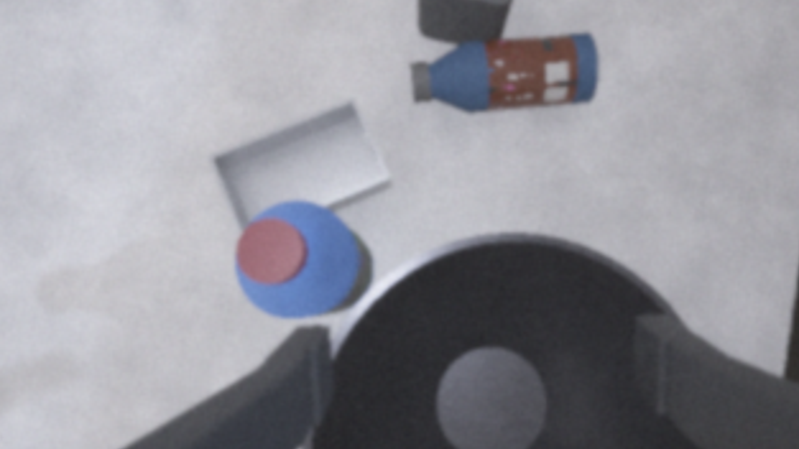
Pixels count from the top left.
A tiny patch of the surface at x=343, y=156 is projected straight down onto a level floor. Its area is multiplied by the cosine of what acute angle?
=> 0°
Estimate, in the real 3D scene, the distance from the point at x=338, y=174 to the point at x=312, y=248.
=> 15.4 centimeters
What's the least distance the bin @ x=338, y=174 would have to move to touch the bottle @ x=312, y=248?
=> 0.7 centimeters
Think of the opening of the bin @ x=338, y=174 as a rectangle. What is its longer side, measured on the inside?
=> 10.6 centimeters
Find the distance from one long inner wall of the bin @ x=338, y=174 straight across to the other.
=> 6.0 centimeters
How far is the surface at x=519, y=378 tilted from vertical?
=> 89°
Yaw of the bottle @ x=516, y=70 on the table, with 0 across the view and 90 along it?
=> 5°
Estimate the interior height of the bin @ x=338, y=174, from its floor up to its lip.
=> 3.0 centimeters
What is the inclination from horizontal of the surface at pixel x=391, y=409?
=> 44°
